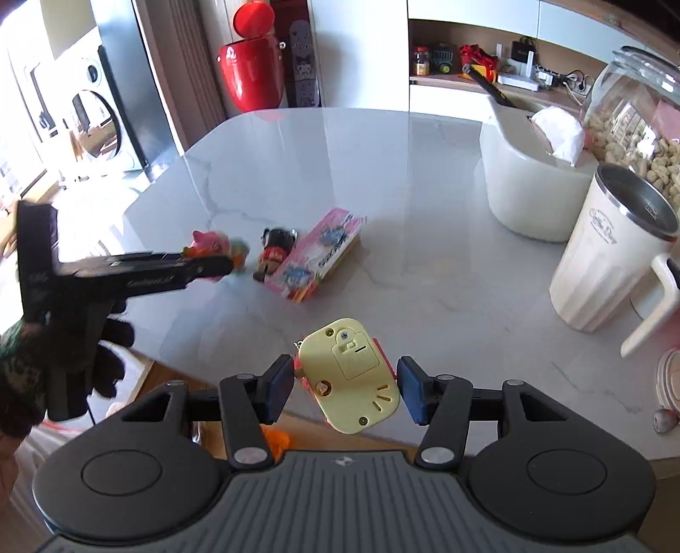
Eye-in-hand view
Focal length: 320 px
> Check whether the distance from the camera to the point at 597,416 exceeds 11cm. True or false?
True.
> At which pixel can you see a yellow toy, and how far away, in centimeters?
350,376, 13cm
> Tell which is farther away: the figurine at pixel 274,253 or the point at 359,180.
The point at 359,180.
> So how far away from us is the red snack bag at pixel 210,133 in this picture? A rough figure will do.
This image doesn't seem to have a red snack bag in it.
